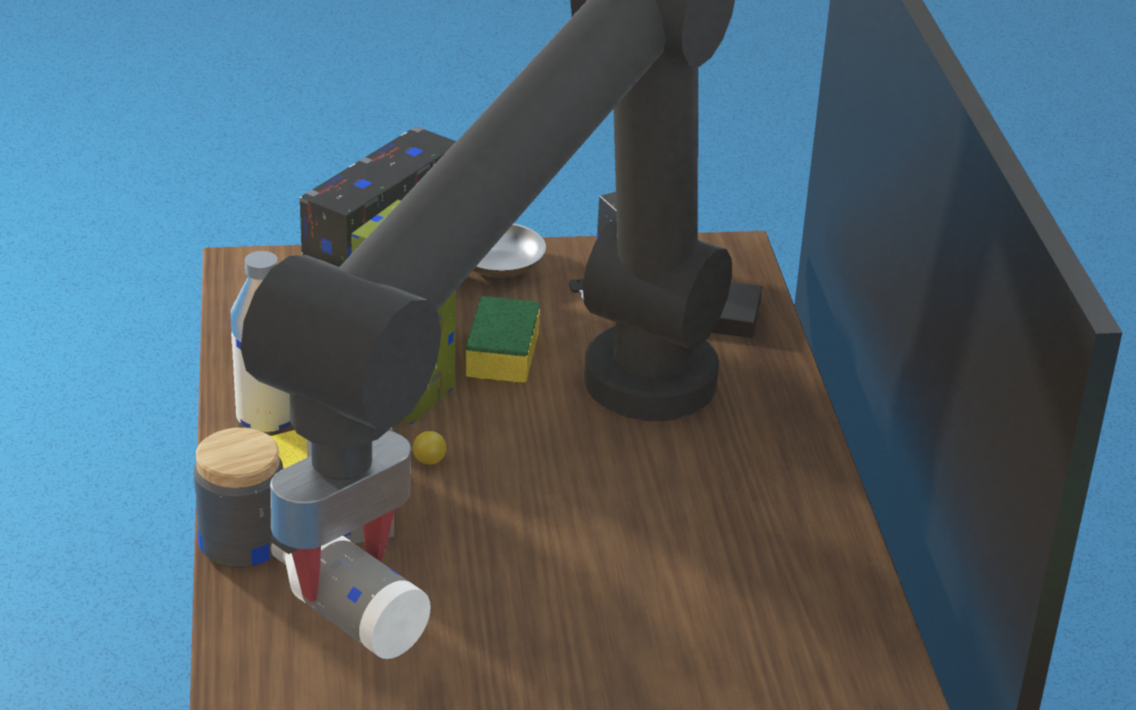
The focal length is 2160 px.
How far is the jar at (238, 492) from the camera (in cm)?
192.5
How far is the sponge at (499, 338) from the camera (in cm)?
219.3
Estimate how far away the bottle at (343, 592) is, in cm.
170.5
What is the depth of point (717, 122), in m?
4.20
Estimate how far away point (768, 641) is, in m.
1.88
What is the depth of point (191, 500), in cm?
316.5
